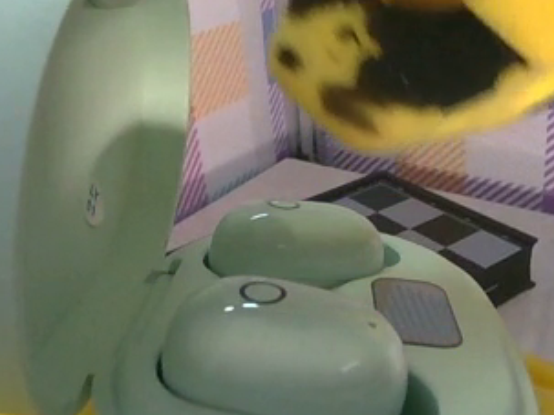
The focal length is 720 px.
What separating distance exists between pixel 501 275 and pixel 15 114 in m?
0.524

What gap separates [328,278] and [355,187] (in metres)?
0.582

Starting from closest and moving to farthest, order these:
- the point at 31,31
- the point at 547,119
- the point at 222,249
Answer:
1. the point at 31,31
2. the point at 222,249
3. the point at 547,119

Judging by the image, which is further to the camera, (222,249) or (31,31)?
(222,249)

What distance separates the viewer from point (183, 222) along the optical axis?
2.372ft

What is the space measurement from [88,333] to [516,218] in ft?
2.121

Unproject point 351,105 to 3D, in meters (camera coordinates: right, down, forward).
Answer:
(0.007, -0.010, 0.071)

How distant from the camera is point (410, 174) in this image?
0.844 metres

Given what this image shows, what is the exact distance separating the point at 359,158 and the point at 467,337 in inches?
31.54

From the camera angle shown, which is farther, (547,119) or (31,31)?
(547,119)

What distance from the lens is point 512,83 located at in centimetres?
6.9

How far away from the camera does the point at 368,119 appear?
71 millimetres

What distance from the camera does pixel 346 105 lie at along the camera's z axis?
71 millimetres

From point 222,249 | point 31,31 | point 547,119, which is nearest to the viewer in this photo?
point 31,31

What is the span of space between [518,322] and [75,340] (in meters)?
0.505

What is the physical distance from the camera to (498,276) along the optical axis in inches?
20.95

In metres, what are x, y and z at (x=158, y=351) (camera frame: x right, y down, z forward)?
(-0.010, 0.013, 0.066)

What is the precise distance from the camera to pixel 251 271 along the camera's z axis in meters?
0.083

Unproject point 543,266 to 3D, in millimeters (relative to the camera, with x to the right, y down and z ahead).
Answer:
(221, 48, 593)

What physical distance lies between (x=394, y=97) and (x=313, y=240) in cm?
2.1

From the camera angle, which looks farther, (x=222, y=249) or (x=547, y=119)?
(x=547, y=119)

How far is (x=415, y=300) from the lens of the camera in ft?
0.254

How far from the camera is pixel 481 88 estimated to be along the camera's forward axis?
0.069m
